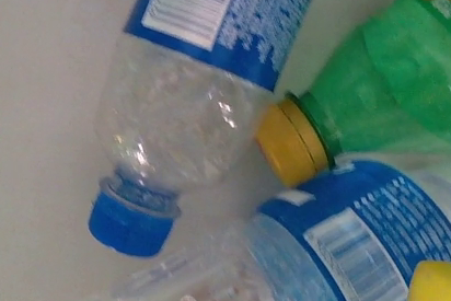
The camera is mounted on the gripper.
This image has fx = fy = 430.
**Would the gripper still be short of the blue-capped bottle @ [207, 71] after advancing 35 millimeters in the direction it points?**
Yes

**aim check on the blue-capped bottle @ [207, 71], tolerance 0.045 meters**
Yes

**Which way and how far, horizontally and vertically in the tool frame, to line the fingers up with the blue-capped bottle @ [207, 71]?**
Right by 4 millimeters; up by 30 millimeters

